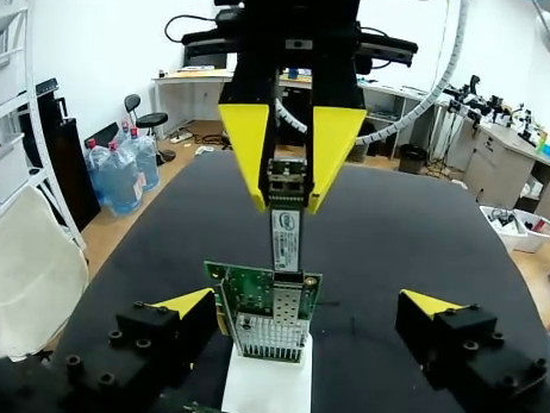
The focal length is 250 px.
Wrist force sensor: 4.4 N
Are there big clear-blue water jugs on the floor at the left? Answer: Yes, there are.
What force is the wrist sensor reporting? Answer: 4.4 N
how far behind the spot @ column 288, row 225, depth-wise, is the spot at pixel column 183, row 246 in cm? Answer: 22.9 centimeters
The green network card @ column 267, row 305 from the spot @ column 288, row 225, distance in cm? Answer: 6.4 centimeters
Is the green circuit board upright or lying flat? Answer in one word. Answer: Upright
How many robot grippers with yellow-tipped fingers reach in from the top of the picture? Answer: One gripper reaches in from the top.
